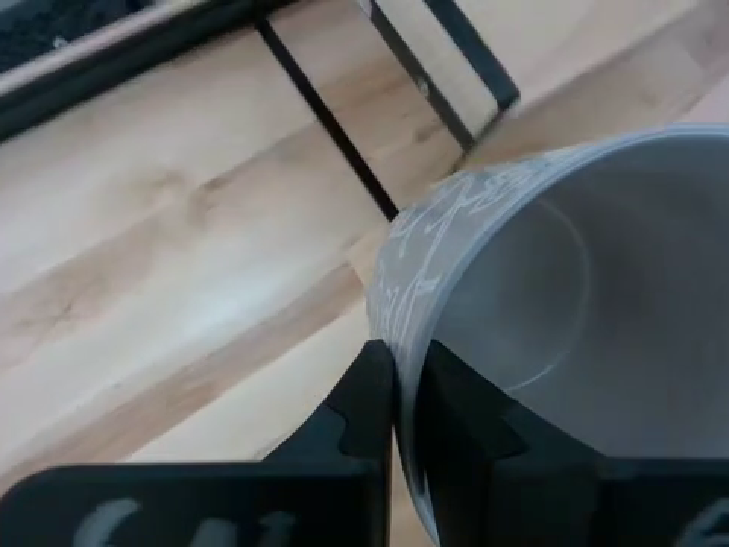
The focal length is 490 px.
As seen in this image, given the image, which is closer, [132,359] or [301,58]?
[132,359]

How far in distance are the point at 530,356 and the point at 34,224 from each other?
32.4cm

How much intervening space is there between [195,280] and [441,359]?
0.274 m

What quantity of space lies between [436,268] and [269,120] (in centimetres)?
30.7

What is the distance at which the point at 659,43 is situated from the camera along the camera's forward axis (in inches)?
17.46

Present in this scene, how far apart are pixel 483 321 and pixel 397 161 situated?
0.759 ft

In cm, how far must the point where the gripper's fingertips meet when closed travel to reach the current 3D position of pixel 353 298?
24.0

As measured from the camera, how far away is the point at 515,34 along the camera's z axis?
0.773 feet

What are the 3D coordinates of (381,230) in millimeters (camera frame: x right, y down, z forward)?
(12, -32, 363)

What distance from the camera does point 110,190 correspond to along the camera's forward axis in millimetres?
337

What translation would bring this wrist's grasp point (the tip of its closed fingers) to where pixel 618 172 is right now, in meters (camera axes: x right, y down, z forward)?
(0.060, -0.047, 0.023)

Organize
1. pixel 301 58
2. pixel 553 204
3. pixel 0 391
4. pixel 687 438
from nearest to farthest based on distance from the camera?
pixel 687 438 → pixel 553 204 → pixel 0 391 → pixel 301 58

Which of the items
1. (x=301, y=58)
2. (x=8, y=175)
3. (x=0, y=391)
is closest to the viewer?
(x=0, y=391)

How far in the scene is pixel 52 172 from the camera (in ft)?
1.093

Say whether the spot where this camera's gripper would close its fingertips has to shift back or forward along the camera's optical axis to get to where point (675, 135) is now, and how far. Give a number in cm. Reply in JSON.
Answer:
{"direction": "back", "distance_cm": 2.1}

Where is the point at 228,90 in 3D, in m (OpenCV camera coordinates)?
(-0.102, -0.137, 0.367)

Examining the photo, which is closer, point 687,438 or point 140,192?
point 687,438

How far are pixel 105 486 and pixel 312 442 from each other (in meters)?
0.031

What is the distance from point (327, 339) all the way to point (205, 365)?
83mm

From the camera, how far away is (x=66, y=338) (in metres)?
0.313

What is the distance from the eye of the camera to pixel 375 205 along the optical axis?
367 mm

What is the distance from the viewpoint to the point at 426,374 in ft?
0.294

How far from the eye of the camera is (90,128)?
1.127ft

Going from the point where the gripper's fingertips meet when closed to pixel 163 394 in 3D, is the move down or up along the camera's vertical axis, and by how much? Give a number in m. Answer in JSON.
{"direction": "down", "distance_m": 0.058}

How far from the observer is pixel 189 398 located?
0.318 meters

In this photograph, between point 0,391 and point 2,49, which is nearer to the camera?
point 0,391

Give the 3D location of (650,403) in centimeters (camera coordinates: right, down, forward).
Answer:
(8.7, 4.0, 15.0)
